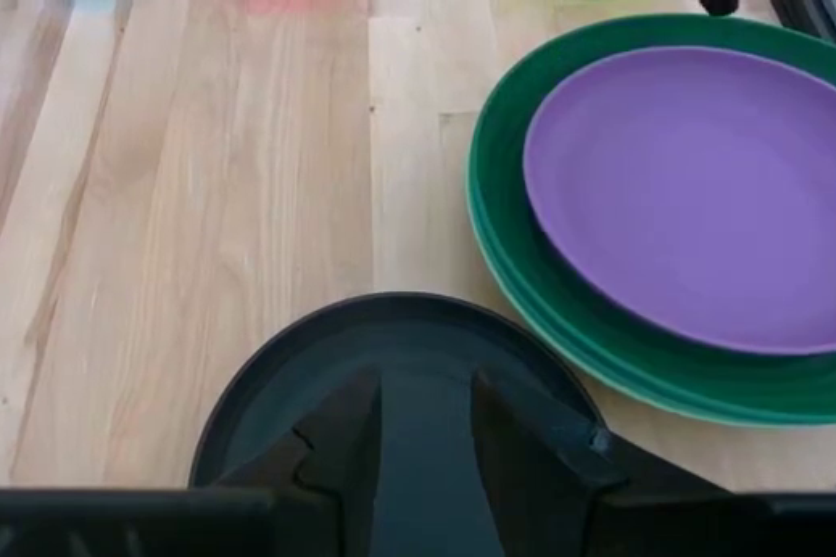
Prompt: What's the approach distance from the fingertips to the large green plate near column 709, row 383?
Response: Approx. 10.2 centimetres

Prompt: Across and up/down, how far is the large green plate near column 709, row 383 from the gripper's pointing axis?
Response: Right by 13.6 centimetres and down by 6.2 centimetres

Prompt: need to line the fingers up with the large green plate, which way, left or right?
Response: Right

